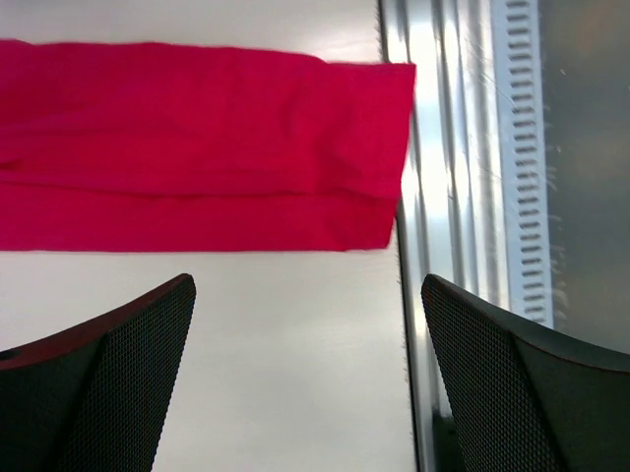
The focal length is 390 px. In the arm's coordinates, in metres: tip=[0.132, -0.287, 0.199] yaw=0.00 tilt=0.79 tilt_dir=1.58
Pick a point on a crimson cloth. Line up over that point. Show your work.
Crimson cloth: at (148, 147)
Where the gripper would land: (311, 241)
Error right in the image ≈ -0.133 m
Error up in the image ≈ 0.079 m
Image right, in the arm's axes = (cos(yaw), sin(yaw)) = (cos(0.00), sin(0.00)) = (1.000, 0.000)
Image up, in the arm's axes = (-sin(yaw), cos(yaw)) = (0.000, 1.000)
Move = error right * image right + error up * image up = -0.133 * (1.000, 0.000) + 0.079 * (0.000, 1.000) = (-0.133, 0.079) m
New position = tip + move = (0.132, -0.287) + (-0.133, 0.079) = (-0.001, -0.208) m
Distance to move = sqrt((-0.133)^2 + 0.079^2) = 0.155 m
Lined up already (within 0.02 m)? 0.155 >= 0.02, so no
